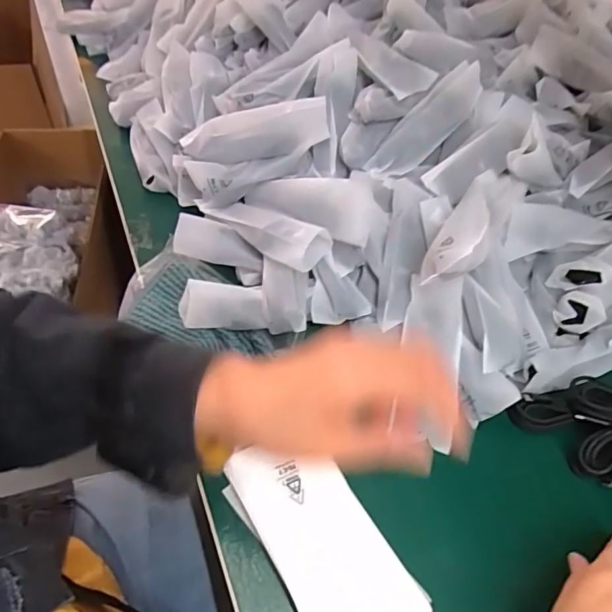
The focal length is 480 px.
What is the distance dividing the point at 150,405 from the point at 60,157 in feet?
3.791

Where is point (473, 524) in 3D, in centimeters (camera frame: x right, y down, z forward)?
(16.4, 21.4, 46.8)

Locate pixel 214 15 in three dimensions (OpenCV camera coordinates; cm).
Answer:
(-11.1, -35.0, 57.6)

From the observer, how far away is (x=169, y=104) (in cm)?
58.4

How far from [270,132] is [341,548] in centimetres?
38.8

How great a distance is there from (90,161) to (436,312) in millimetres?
1090

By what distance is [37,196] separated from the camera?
1.232 m

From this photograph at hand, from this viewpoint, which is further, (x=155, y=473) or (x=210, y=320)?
(x=210, y=320)

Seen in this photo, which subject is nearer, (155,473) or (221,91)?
(155,473)

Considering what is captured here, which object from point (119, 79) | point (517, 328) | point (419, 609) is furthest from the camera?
point (119, 79)

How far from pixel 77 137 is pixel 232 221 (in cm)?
92.4

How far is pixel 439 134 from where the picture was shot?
0.501 m

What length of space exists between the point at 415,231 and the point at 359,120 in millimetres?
134

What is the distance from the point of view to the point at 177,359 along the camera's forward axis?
0.932ft

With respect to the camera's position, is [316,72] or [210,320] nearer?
[210,320]

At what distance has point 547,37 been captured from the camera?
498 mm

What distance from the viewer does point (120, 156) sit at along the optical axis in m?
0.623

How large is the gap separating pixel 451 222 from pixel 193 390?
291mm

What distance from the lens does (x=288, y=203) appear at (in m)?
0.485

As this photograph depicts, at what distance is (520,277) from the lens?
0.512 m

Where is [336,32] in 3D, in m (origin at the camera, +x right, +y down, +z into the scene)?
(0.034, -0.305, 0.534)

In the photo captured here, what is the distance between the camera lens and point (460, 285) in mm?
437

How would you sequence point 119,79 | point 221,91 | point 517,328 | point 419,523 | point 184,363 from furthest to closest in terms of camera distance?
1. point 119,79
2. point 221,91
3. point 419,523
4. point 517,328
5. point 184,363
